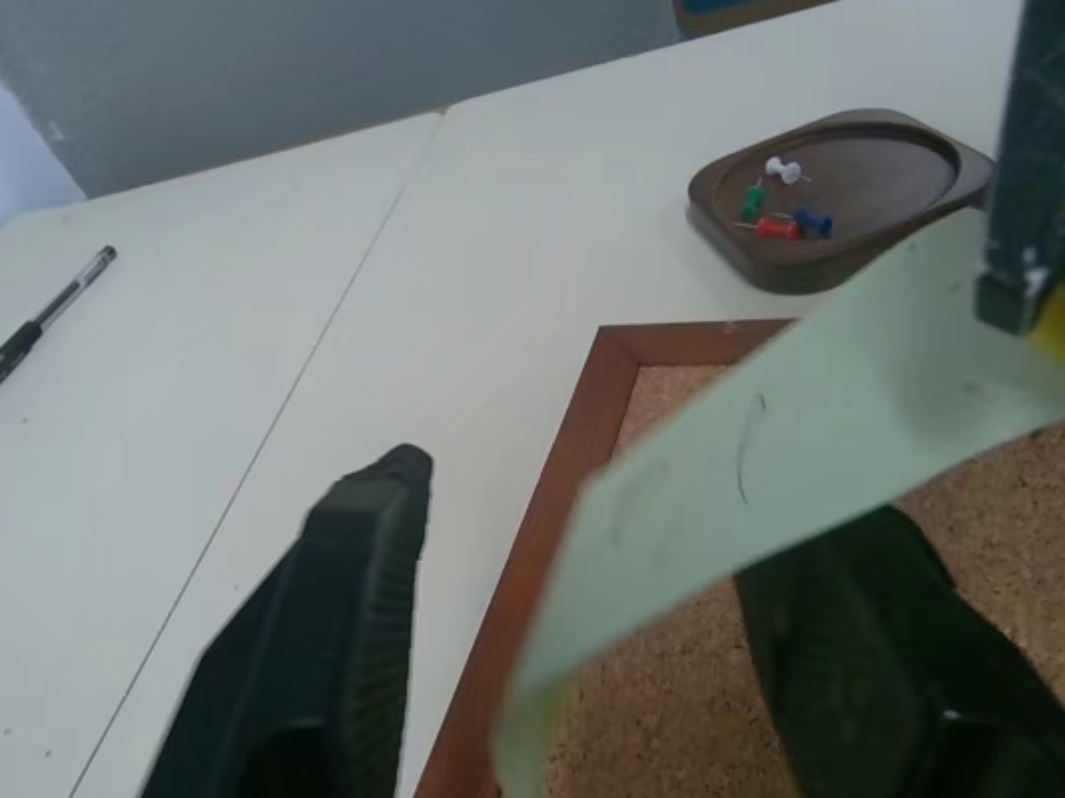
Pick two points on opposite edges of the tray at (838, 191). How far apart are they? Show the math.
True span ≈ 9.2 cm
Opposite edges: (721, 251), (948, 137)
Apparent span = √((948 - 721)² + (251 - 137)²) = 254 px
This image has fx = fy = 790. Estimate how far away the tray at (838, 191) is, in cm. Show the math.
Depth = focal length × true span / apparent span = 790 × 9.2 / 254 = 28.6 cm
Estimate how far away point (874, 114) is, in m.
0.305
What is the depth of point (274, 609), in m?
0.068
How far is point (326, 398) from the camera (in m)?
0.304
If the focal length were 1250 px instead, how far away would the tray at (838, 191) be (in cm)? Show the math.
Depth = focal length × true span / apparent span = 1250 × 9.2 / 254 = 45.3 cm
